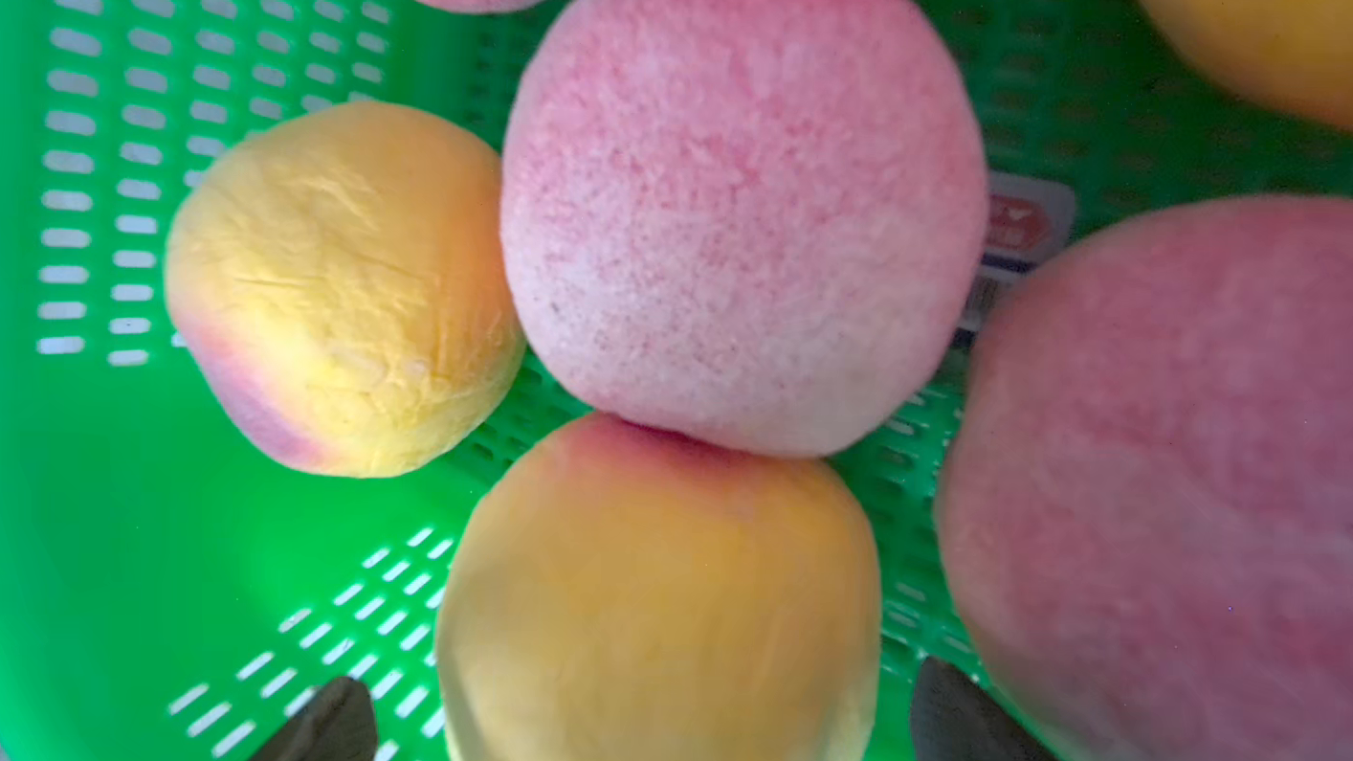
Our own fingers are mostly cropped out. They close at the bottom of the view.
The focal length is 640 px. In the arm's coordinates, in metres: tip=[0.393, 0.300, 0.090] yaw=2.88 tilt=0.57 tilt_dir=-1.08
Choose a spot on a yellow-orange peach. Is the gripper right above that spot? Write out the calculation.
Yellow-orange peach: at (656, 582)
Going straight down, the gripper lands at: (643, 708)
Gap right in the image ≈ 0.004 m
Gap up in the image ≈ 0.021 m
Image right, in the arm's axes = (cos(yaw), sin(yaw)) = (cos(2.88), sin(2.88)) = (-0.966, 0.259)
Image up, in the arm's axes = (-sin(yaw), cos(yaw)) = (-0.259, -0.966)
Move = gap right × image right + gap up × image up = 0.004 × (-0.966, 0.259) + 0.021 × (-0.259, -0.966) = (-0.009, -0.019) m
New position = tip + move = (0.393, 0.300) + (-0.009, -0.019) = (0.384, 0.281) m
Distance to move = √((-0.009)² + (-0.019)²) = 0.021 m
Lined up (within 0.02 m)? 0.021 ≥ 0.02, so no
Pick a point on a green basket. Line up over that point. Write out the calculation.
Green basket: at (41, 503)
Going straight down, the gripper lands at: (643, 708)
Gap right in the image ≈ -0.131 m
Gap up in the image ≈ 0.015 m
Image right, in the arm's axes = (cos(yaw), sin(yaw)) = (cos(2.88), sin(2.88)) = (-0.966, 0.259)
Image up, in the arm's axes = (-sin(yaw), cos(yaw)) = (-0.259, -0.966)
Move = gap right × image right + gap up × image up = -0.131 × (-0.966, 0.259) + 0.015 × (-0.259, -0.966) = (0.123, -0.048) m
New position = tip + move = (0.393, 0.300) + (0.123, -0.048) = (0.516, 0.252) m
Distance to move = √(0.123² + (-0.048)²) = 0.132 m
Already lined up (within 0.02 m)? 0.132 ≥ 0.02, so no
